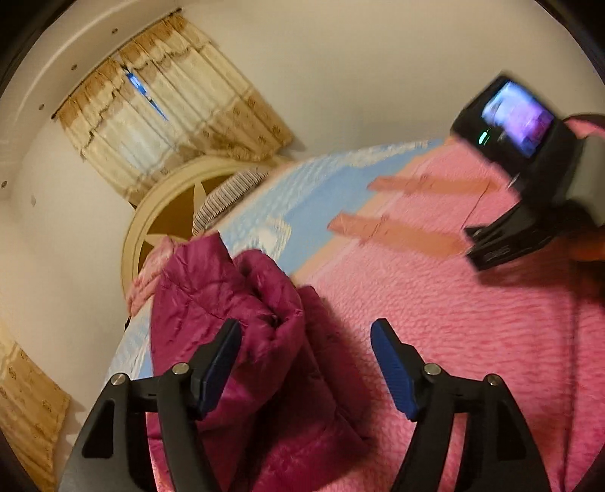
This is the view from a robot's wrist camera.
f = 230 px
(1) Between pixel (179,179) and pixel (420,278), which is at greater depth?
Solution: pixel (179,179)
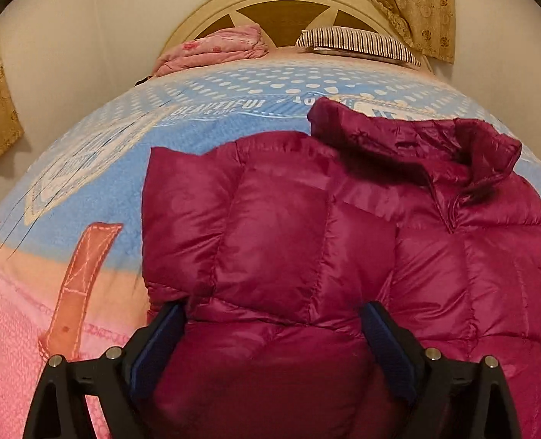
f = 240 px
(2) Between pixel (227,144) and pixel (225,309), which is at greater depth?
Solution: pixel (227,144)
